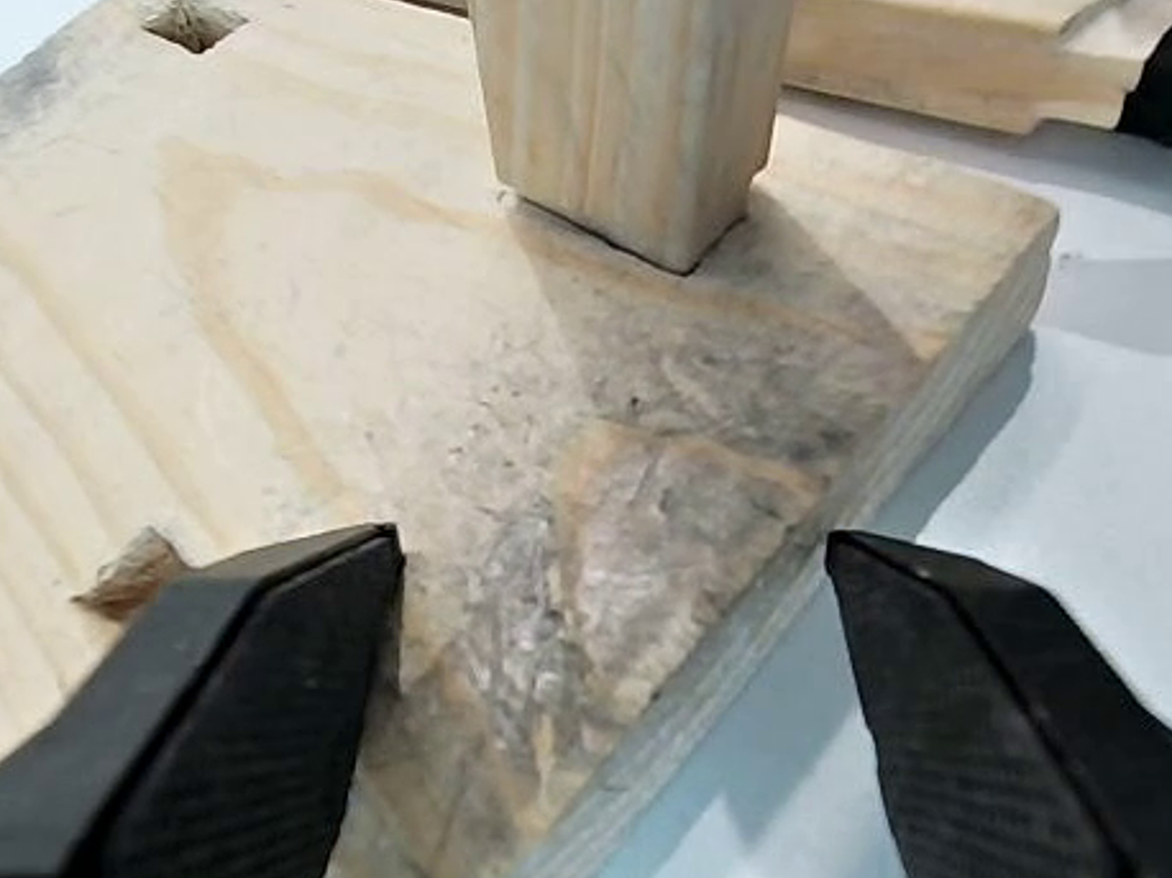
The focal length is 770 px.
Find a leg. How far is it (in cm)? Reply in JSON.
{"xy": [628, 8], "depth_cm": 9.4}
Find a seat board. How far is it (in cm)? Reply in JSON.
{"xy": [234, 318], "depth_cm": 12.8}
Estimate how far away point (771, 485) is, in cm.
9.5
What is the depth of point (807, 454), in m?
0.097
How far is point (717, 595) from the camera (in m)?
0.090
